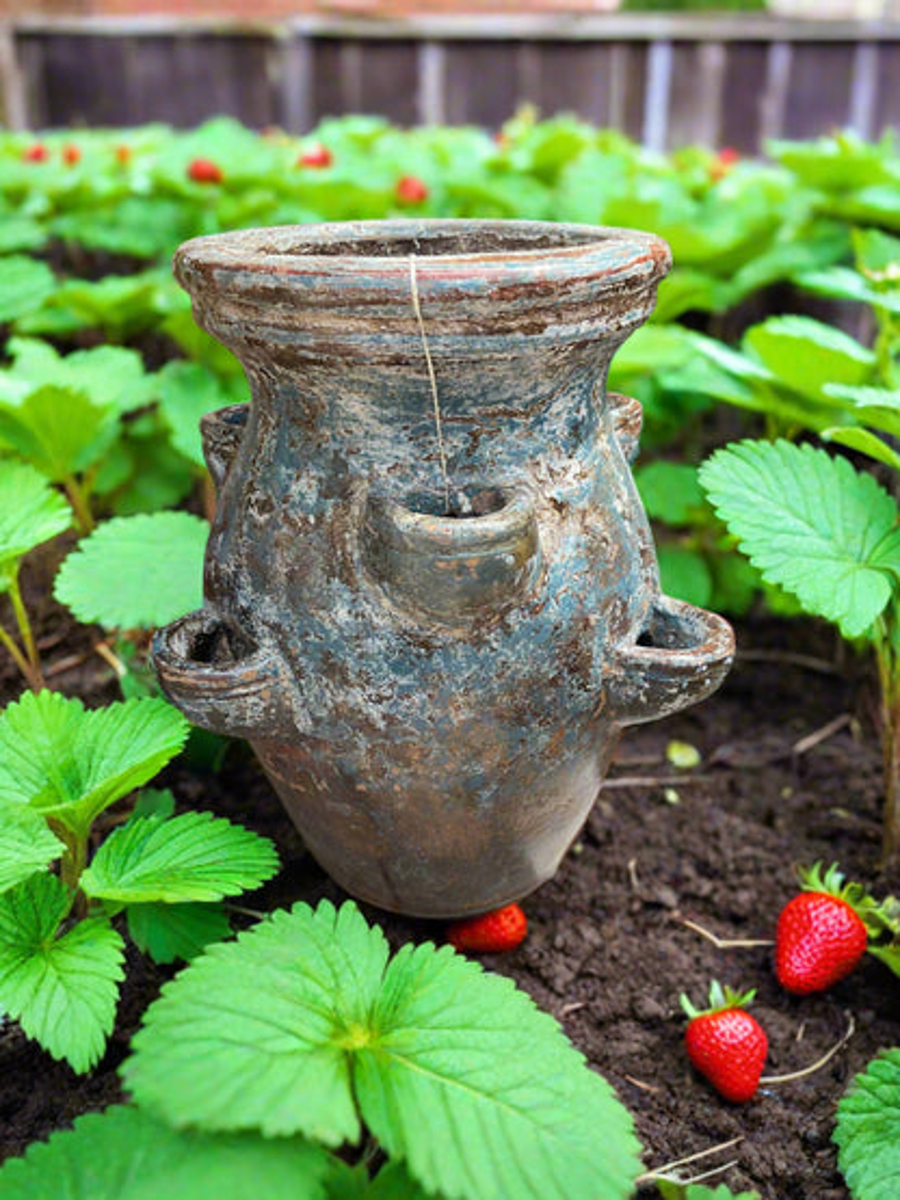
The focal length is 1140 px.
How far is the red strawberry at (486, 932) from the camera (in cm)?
47.5
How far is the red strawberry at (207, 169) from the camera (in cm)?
97.3
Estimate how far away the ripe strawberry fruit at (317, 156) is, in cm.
104.3
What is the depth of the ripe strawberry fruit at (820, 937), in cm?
47.3
